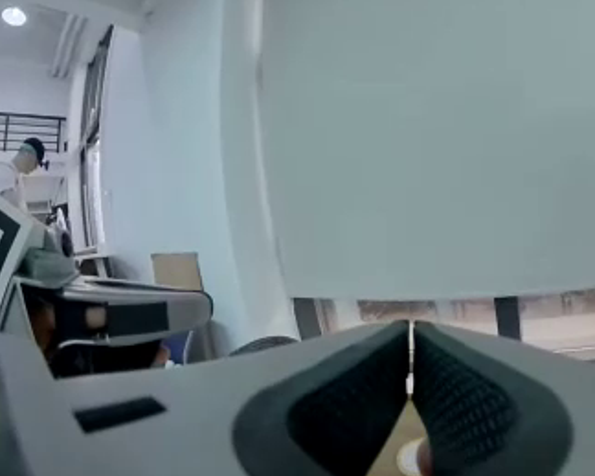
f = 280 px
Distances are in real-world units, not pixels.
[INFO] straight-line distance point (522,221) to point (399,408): 77 cm
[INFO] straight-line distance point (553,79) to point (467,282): 68 cm
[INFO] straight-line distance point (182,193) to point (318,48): 95 cm
